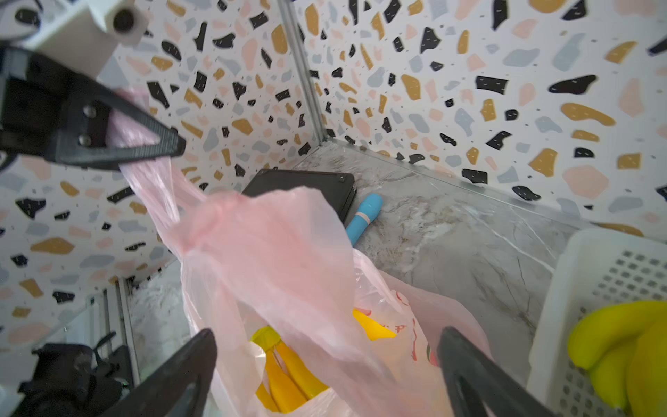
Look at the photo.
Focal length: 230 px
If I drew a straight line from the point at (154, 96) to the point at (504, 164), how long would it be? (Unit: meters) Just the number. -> 0.789
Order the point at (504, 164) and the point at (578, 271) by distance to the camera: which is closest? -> point at (578, 271)
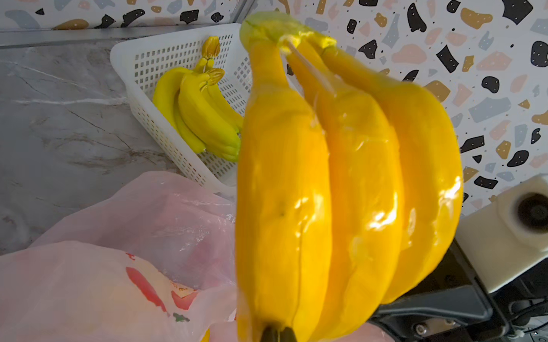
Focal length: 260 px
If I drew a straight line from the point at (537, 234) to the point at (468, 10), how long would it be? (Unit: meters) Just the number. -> 0.573
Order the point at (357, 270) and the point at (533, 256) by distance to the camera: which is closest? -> point at (357, 270)
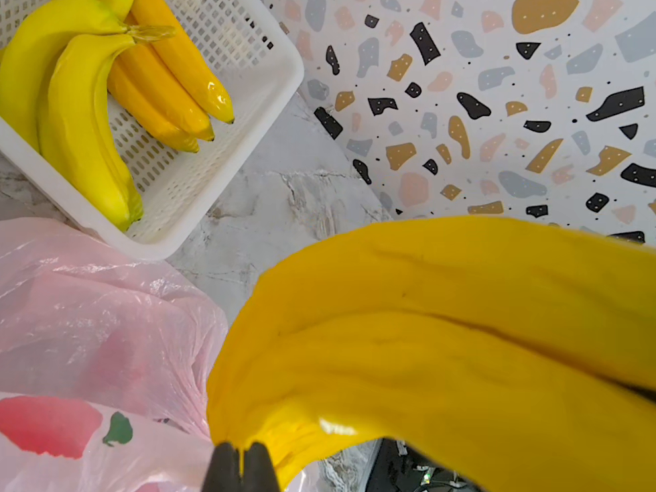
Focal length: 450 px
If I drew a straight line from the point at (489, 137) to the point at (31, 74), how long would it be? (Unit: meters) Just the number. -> 0.600
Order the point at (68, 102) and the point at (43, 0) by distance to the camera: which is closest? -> point at (68, 102)
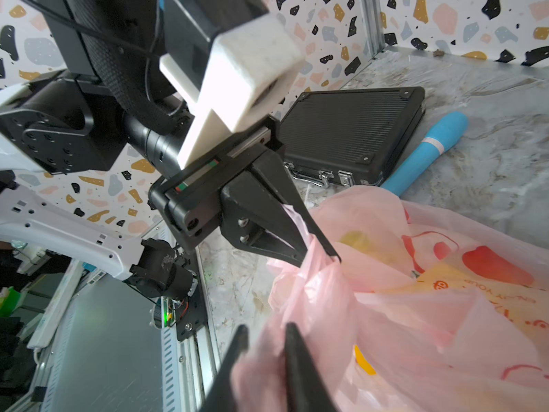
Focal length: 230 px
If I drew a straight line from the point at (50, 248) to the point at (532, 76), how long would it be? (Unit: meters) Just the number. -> 0.828
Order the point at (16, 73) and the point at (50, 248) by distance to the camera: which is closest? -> point at (50, 248)
